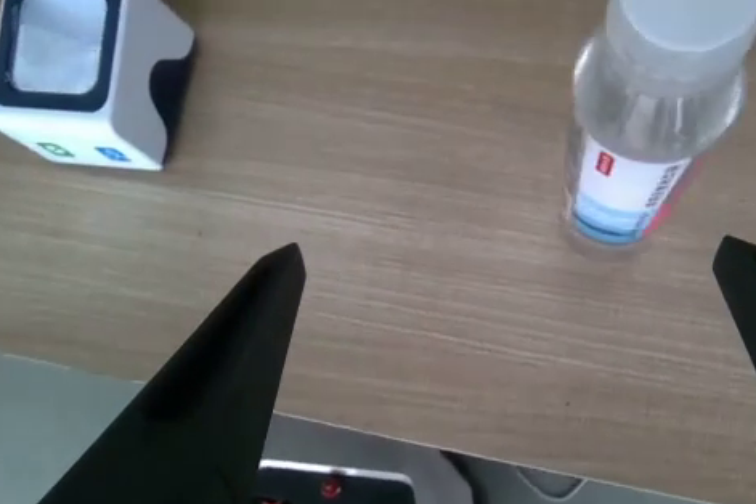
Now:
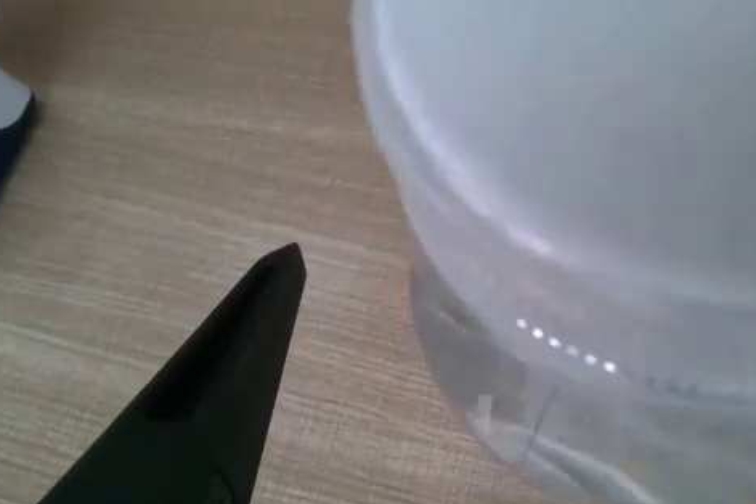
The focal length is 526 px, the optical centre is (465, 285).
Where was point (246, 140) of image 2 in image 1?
[347, 54]
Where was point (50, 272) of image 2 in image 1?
[227, 156]
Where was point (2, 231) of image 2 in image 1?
[187, 131]
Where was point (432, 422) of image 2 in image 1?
[497, 230]
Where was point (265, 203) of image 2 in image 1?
[368, 98]
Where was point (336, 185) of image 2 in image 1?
[416, 82]
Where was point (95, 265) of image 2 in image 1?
[257, 149]
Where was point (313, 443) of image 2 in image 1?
[422, 248]
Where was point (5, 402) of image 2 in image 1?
[218, 239]
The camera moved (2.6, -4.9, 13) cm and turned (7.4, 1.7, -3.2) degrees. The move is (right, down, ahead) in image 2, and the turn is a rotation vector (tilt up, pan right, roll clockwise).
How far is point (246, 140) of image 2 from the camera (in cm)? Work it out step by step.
Match in image 1: (347, 54)
Lens distortion: small
With the camera's turn undone = (347, 54) rotated by (-7.4, -1.7, 3.2) degrees = (347, 124)
Shift in x = 347 − 246 = 101 px
Pixels from centre = 347 − 465 = -118 px
Depth = (focal length × move right − pixels from centre × move ahead) / shift = (526 × 2.6 − (-118) × 13) / 101 = (1367.6 − (-1534)) / 101 = 2901.6 / 101 = 28.7 cm
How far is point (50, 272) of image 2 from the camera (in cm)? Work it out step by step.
Match in image 1: (227, 156)
Lens distortion: small
With the camera's turn undone = (227, 156) rotated by (-7.4, -1.7, 3.2) degrees = (220, 212)
Shift in x = 220 − 50 = 170 px
Pixels from centre = 220 − 465 = -245 px
Depth = (focal length × move right − pixels from centre × move ahead) / shift = (526 × 2.6 − (-245) × 13) / 170 = (1367.6 − (-3185)) / 170 = 4552.6 / 170 = 26.8 cm
